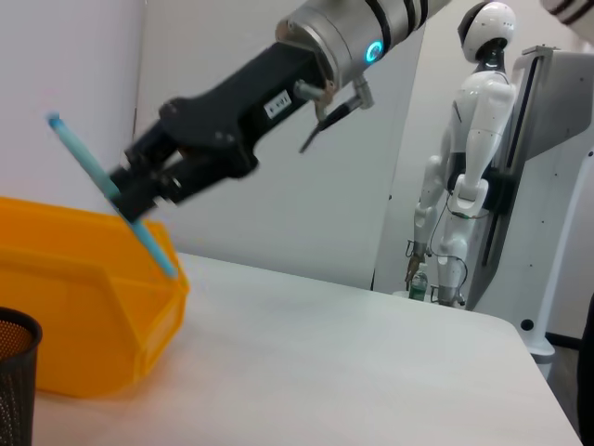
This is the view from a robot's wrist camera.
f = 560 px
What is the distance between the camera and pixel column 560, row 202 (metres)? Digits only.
1.923
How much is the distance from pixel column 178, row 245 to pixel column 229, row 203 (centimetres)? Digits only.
10.8
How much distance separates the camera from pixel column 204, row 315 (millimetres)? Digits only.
647
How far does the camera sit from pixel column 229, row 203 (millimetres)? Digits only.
867
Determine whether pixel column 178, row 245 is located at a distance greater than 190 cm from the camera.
Nope
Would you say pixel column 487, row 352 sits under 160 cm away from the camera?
Yep
